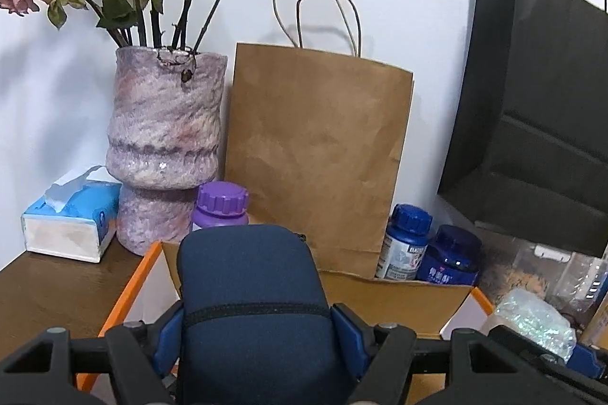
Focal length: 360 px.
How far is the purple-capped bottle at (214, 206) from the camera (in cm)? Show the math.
Physical size ≈ 5.4 cm
Edges: (195, 206), (246, 206)
Apparent size = 246 − 195 = 51 px
Depth = focal length × physical size / apparent size = 360 × 5.4 / 51 = 38.1 cm
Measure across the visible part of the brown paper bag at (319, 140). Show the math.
Physical size ≈ 20.1 cm
Edges: (228, 124), (400, 154)
Apparent size = √((400 − 228)² + (154 − 124)²) = 175 px
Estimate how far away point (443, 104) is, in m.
0.40
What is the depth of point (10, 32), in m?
0.42
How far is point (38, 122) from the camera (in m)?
0.48
